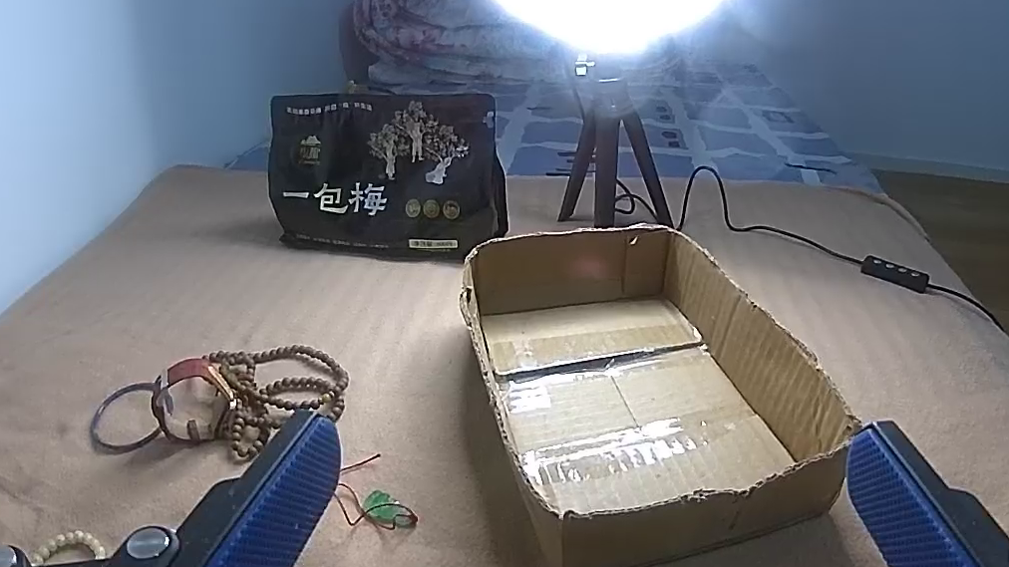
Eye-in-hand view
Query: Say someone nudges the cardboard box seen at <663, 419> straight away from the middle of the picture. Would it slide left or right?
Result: right
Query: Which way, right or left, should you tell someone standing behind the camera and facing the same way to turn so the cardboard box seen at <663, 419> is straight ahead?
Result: right
